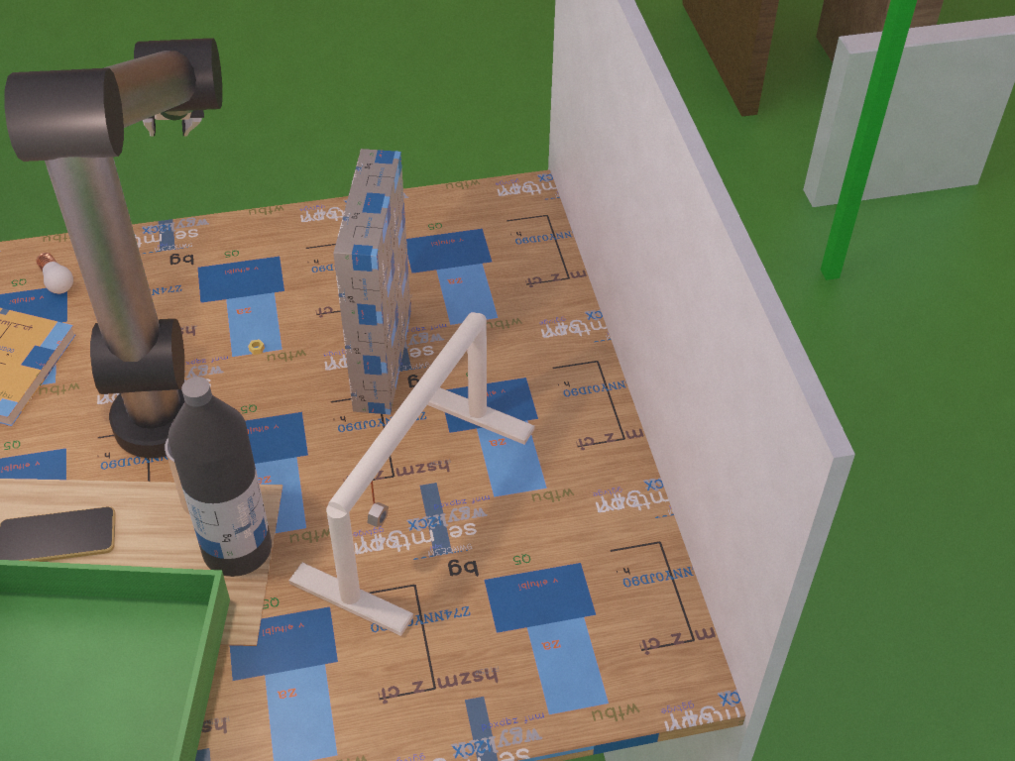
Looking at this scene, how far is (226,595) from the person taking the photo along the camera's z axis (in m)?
1.606

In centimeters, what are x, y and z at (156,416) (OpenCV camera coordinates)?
(-46.4, 4.8, 174.6)

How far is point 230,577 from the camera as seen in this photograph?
164.8cm

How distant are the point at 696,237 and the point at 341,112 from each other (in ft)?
8.253

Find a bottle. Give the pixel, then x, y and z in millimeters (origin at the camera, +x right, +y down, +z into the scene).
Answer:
(219, 482), at (-328, 116, 1504)

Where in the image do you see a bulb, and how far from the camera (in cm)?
(55,273), 194.4 cm

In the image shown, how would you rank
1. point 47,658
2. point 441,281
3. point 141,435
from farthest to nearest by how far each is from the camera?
point 441,281 → point 141,435 → point 47,658

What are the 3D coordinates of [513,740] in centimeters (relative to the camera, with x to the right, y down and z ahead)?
(0.7, 41.2, 151.1)

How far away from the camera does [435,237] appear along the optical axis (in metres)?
2.063

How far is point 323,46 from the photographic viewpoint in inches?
157.44

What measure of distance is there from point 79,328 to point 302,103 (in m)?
2.020

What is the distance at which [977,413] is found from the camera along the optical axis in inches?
120.96

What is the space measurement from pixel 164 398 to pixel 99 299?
0.650 ft

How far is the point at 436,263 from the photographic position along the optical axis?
2025 millimetres

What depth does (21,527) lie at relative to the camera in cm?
168.4

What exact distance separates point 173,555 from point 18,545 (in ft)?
0.643

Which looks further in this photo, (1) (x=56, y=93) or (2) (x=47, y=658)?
(2) (x=47, y=658)

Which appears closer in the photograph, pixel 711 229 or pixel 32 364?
pixel 711 229

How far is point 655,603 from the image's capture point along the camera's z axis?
163.2cm
